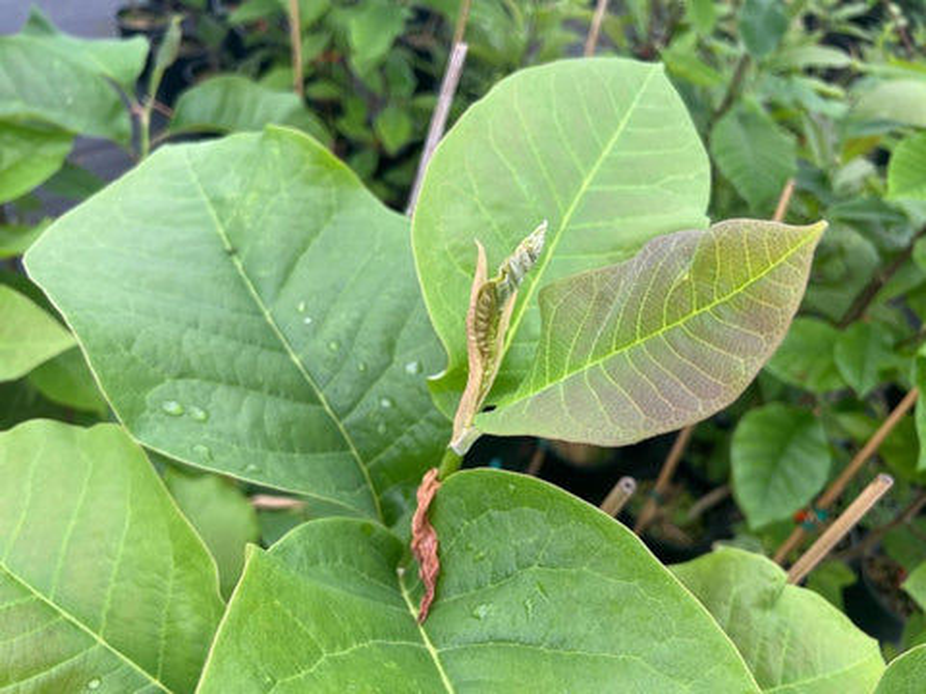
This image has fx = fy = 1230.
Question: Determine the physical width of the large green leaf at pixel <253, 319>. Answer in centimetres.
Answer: 11.2 cm

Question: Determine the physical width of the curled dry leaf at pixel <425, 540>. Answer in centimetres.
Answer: 0.8 cm

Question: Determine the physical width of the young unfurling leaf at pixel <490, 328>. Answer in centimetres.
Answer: 1.0 cm

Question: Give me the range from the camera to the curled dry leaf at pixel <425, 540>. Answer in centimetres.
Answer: 37.2 cm

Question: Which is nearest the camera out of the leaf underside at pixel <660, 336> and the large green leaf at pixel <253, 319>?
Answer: the leaf underside

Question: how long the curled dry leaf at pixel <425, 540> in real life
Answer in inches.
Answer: 1.8 in

